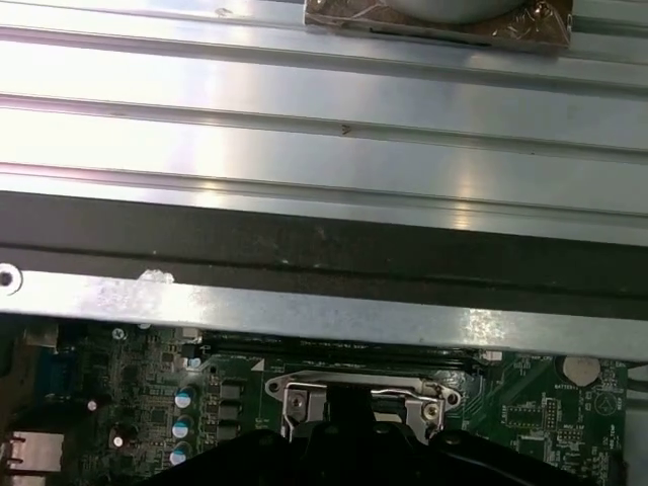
> Give me the range from the camera to the surface at 538,242.
[1] 31 millimeters [2] 63 millimeters
[2] 63 millimeters
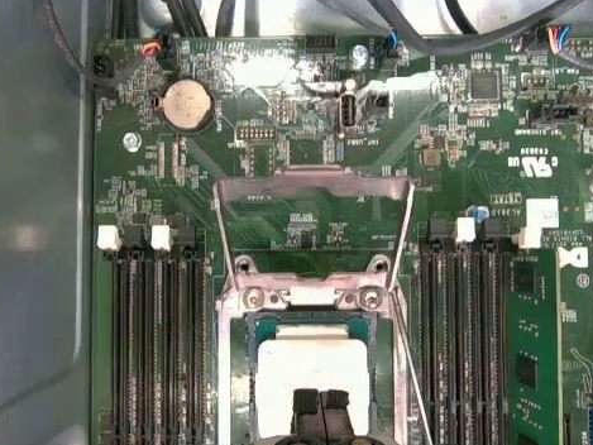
> Give me the range from the camera to the surface at 185,438.
[1] 200 millimeters [2] 100 millimeters
[1] 200 millimeters
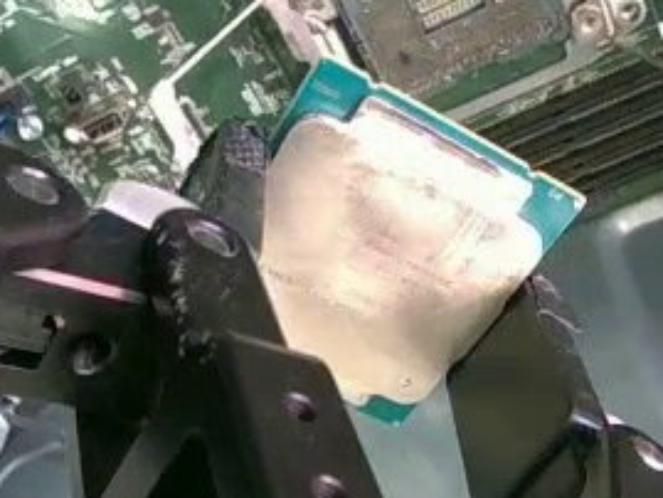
> Give me the range from the camera to the surface at 474,200.
[1] 141 millimeters [2] 48 millimeters [3] 28 millimeters [4] 82 millimeters
[1] 141 millimeters
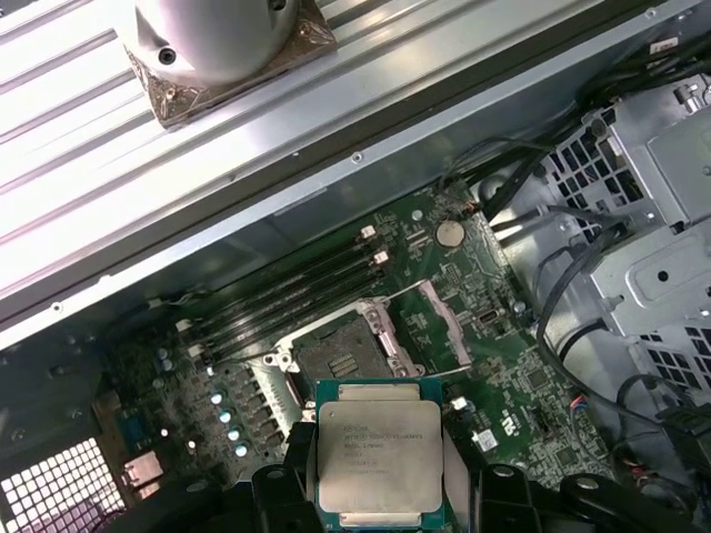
> Give me the range from the camera to the surface at 121,362.
[1] 654 millimeters [2] 325 millimeters [3] 162 millimeters [4] 81 millimeters
[2] 325 millimeters
